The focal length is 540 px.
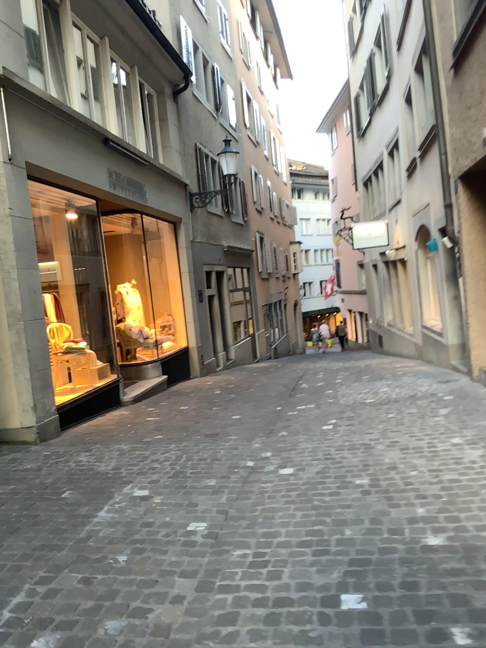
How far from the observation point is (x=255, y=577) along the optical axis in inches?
98.2

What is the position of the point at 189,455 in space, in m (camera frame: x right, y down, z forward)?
(-0.45, 1.19, 4.61)

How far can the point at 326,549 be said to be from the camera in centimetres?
268

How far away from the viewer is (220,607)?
229 cm

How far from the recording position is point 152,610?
2312mm

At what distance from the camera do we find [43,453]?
487 centimetres

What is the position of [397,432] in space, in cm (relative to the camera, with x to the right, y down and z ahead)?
(134, 100, 462)

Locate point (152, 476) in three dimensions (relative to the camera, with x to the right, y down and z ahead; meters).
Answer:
(-0.69, 1.21, 4.10)

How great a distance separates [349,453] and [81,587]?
236 cm

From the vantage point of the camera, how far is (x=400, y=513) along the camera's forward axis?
3.00 meters

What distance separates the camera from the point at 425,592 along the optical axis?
7.24 feet

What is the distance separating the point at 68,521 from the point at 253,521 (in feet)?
3.76

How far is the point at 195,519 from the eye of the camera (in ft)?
10.6

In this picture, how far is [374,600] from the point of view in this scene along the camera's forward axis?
7.21 feet
